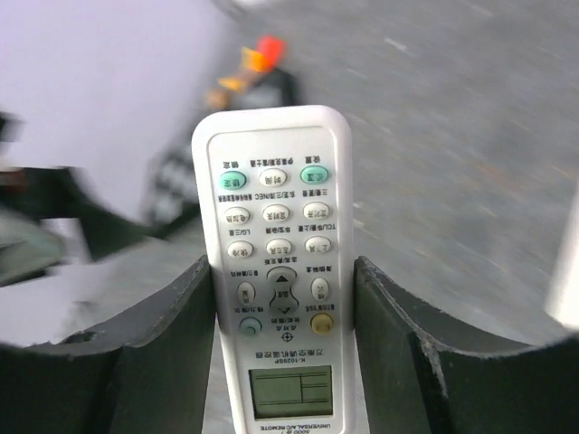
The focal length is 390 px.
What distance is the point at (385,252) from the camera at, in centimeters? 36.8cm.
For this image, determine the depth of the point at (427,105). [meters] 0.404m.
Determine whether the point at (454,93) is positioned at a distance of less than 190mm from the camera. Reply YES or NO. NO.
